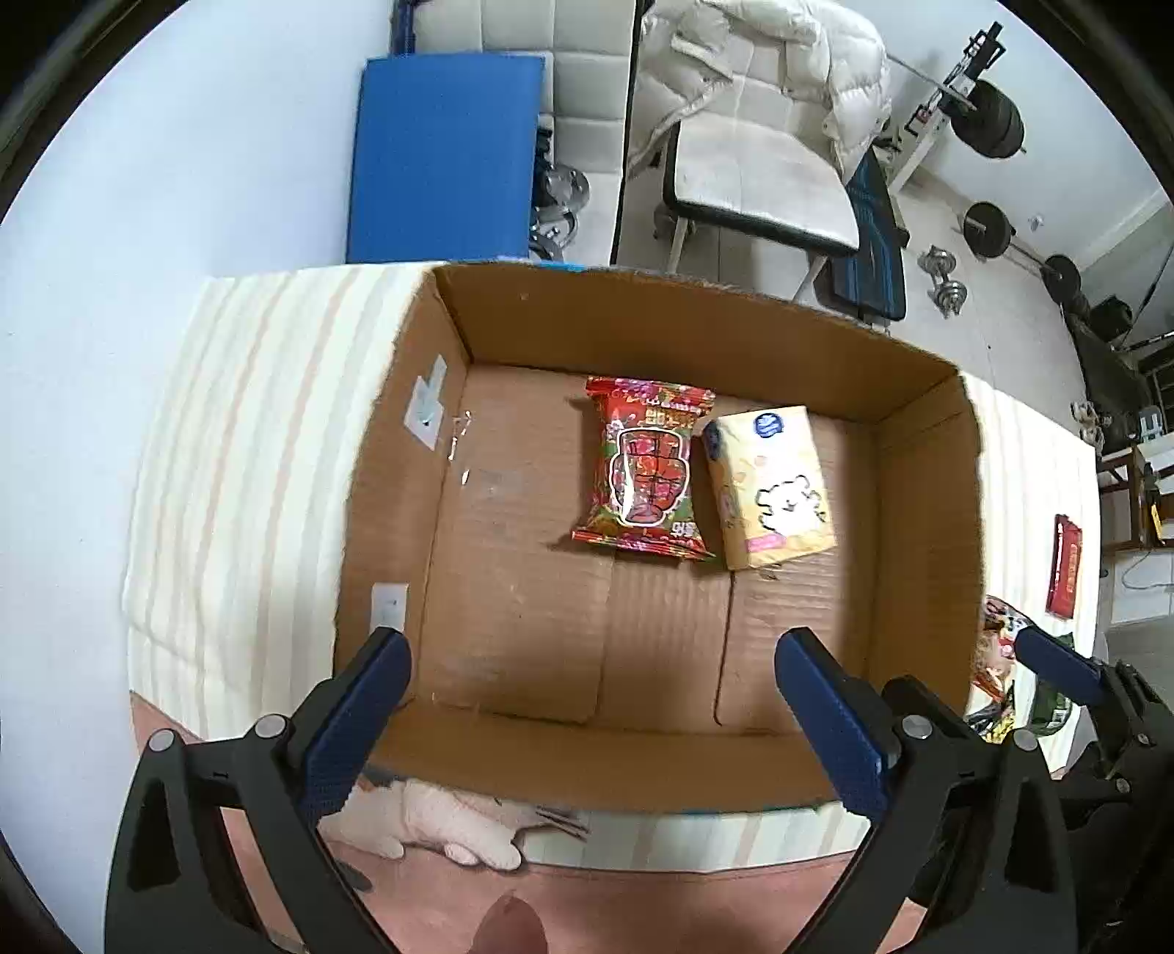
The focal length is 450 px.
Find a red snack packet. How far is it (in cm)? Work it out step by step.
Pixel: (646, 470)
Opposite edges: (641, 551), (658, 381)
Apparent size = sqrt((658 - 641)^2 + (551 - 381)^2) = 171 px
Real size: about 10.3 cm
Distance = focal length * real size / apparent size = 450 * 10.3 / 171 = 27.1 cm
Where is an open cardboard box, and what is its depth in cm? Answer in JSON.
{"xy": [410, 470], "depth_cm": 22.7}
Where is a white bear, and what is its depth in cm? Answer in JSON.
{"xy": [773, 495], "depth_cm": 23.8}
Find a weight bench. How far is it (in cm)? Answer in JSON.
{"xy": [756, 191], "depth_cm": 69.1}
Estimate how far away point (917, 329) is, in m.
1.108
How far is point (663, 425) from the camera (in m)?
0.256
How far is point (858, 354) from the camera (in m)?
0.219
